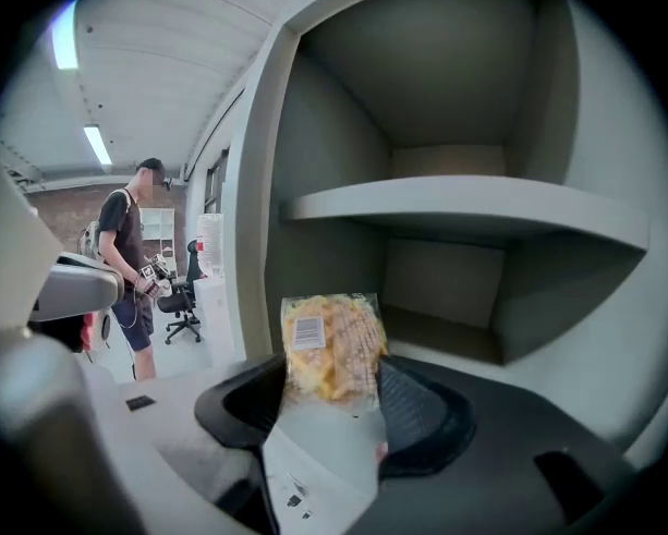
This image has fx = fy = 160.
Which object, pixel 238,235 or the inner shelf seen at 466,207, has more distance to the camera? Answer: pixel 238,235
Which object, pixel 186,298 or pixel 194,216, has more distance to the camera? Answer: pixel 194,216
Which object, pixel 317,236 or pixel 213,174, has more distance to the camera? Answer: pixel 213,174
